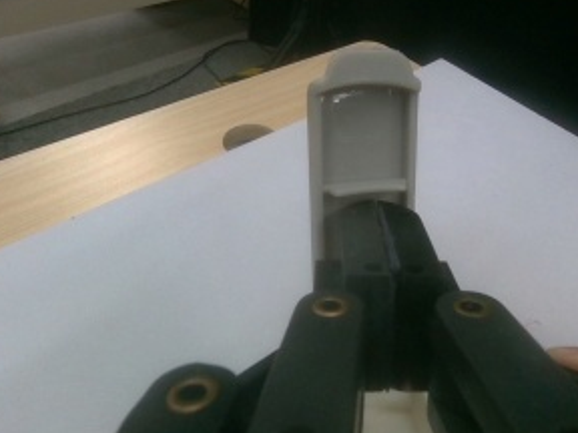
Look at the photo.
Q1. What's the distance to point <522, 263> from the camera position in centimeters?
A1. 29 centimeters

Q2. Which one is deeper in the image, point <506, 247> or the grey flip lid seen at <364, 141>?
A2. point <506, 247>

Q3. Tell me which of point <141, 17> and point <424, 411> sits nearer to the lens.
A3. point <424, 411>

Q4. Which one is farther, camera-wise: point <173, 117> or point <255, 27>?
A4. point <255, 27>

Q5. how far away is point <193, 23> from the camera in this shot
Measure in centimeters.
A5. 189 centimeters

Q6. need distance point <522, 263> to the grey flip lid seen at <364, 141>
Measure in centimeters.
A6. 23 centimeters

